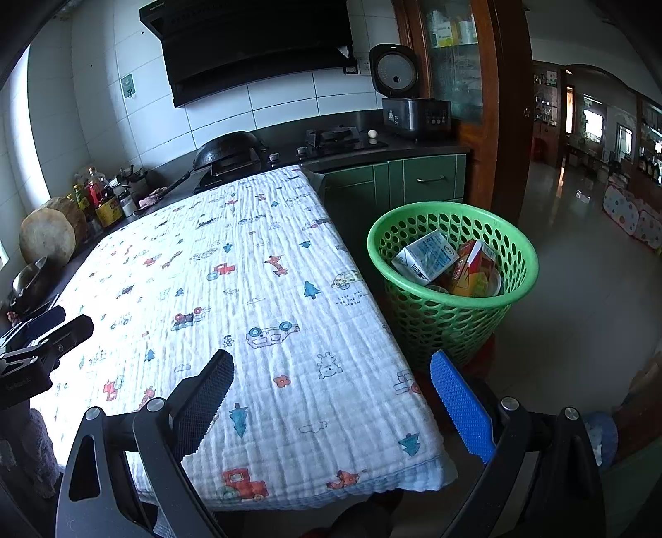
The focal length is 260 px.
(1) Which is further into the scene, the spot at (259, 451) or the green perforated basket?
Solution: Probably the green perforated basket.
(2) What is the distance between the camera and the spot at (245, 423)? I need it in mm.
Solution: It's roughly 175 millimetres from the lens.
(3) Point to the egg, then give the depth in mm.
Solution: (372, 134), 959 millimetres
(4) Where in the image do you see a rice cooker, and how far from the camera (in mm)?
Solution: (410, 104), 808 millimetres
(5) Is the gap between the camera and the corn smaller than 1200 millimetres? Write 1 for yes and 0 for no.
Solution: I can't find the corn in this picture.
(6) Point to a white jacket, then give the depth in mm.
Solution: I don't see a white jacket.
